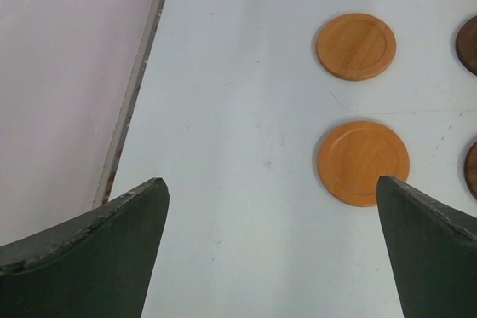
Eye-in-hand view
the smooth tan coaster near [355, 40] approach-axis distance ahead of gripper = 0.28 m.
the smooth tan coaster near [355, 40] side relative to gripper (left/right) = Right.
